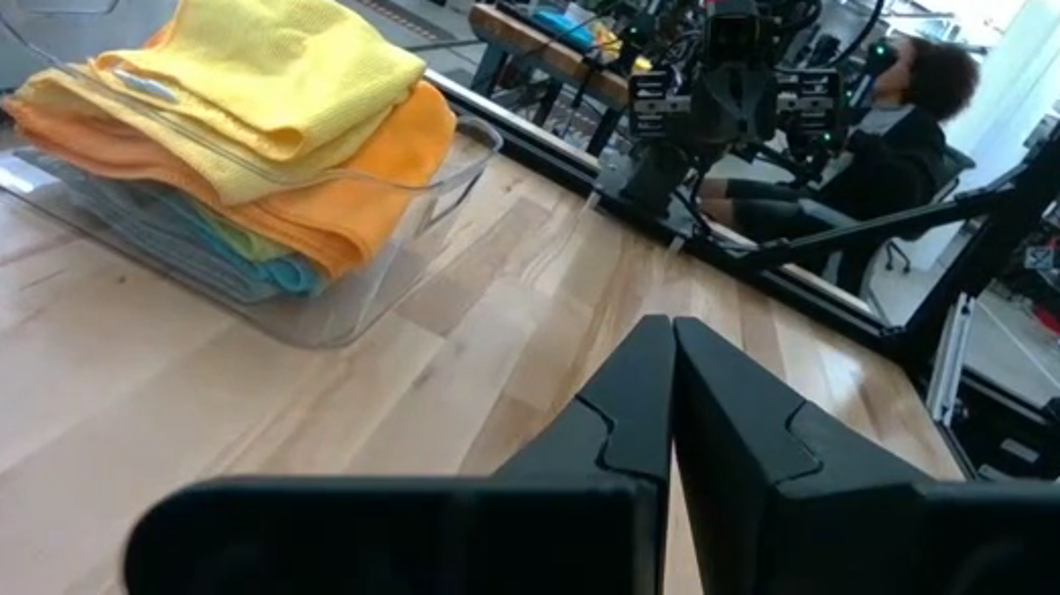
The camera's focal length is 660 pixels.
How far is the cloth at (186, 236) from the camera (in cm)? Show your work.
Actual size ≈ 17.2 cm
Edges: (25, 150), (294, 294)
Apparent size = √((294 - 25)² + (294 - 150)²) = 305 px
Depth = focal length · actual size / apparent size = 660 · 17.2 / 305 = 37.2 cm
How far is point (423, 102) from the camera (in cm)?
41.5
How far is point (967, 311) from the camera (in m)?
0.750
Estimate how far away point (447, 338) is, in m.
0.411
